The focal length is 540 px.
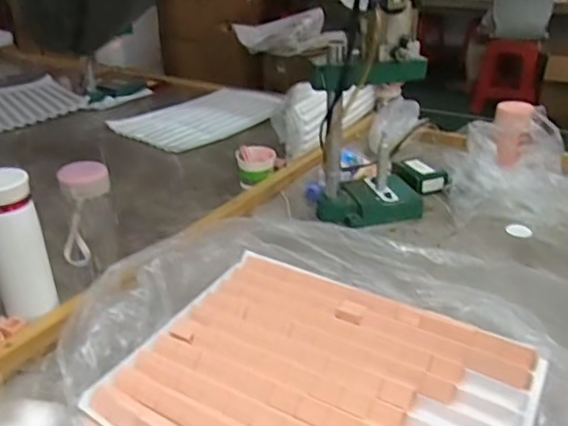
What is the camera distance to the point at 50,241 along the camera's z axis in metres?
0.905

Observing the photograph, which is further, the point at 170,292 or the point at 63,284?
the point at 63,284

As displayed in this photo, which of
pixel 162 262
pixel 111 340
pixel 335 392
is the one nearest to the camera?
pixel 335 392

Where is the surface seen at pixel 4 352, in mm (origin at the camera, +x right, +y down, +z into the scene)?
(-340, 170, 655)

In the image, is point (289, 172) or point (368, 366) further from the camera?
point (289, 172)

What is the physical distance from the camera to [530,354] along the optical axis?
1.836ft

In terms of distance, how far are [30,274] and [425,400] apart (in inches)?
19.73

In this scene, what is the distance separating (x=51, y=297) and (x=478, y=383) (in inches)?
21.17

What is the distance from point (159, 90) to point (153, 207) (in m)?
0.811

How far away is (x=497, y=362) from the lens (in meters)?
0.555

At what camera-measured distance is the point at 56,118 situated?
1478mm

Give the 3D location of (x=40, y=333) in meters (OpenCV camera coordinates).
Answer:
(-0.307, 0.152, 0.678)

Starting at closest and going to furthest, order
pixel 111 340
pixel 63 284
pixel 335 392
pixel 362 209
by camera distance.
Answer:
pixel 335 392, pixel 111 340, pixel 63 284, pixel 362 209

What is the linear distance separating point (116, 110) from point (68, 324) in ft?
3.614

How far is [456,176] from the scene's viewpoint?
3.455 feet

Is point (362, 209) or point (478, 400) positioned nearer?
point (478, 400)

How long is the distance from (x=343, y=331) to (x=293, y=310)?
0.067 metres

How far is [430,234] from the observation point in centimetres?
99.0

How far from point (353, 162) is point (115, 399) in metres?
0.730

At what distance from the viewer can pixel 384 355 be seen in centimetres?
56.1

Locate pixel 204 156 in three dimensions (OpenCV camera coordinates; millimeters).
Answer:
(-184, -132, 1248)

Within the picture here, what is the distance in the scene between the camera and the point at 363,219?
1.008 metres

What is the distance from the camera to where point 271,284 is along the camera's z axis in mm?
673
